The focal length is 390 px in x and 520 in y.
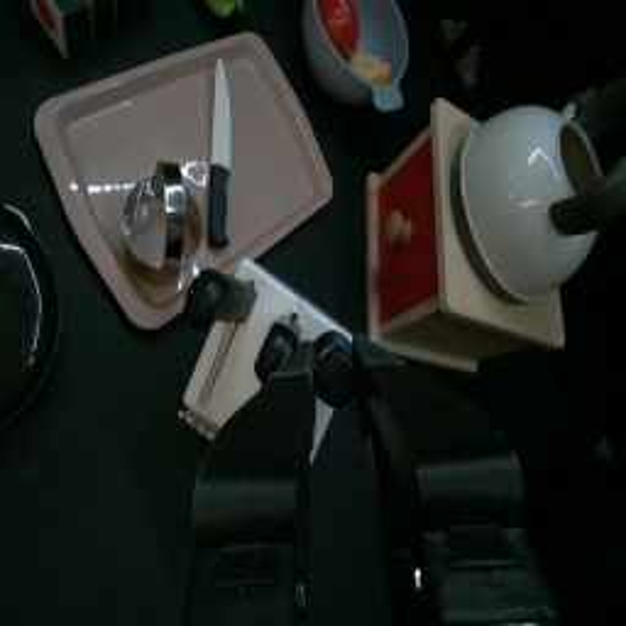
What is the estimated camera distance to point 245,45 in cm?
37.6

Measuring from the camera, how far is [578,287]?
0.50 metres

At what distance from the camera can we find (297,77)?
0.41 m

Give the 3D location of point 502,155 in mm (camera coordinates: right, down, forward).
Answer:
(142, -89, 289)

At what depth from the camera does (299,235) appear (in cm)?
37.1

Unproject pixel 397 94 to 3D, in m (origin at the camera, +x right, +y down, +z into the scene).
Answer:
(0.086, -0.169, 0.398)

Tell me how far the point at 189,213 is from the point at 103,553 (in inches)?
7.33

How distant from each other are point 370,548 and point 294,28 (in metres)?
0.41

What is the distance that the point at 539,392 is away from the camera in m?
0.49

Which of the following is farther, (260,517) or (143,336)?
(143,336)

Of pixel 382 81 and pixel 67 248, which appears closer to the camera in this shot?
pixel 67 248

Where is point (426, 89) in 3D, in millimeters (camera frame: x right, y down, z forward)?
(150, -224, 513)

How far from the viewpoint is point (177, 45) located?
35.1 centimetres

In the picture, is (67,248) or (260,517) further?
(67,248)

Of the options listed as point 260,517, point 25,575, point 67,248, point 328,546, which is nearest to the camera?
point 260,517

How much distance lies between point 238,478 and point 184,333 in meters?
0.24

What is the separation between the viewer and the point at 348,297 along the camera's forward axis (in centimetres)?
38.3

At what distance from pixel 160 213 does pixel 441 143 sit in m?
0.23

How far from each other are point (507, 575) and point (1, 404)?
0.26 m

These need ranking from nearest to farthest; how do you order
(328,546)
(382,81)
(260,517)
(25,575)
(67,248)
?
(260,517)
(25,575)
(67,248)
(328,546)
(382,81)

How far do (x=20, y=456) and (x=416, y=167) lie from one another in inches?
13.67

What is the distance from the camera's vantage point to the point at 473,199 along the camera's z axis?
0.980ft

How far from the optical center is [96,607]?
24.0 centimetres
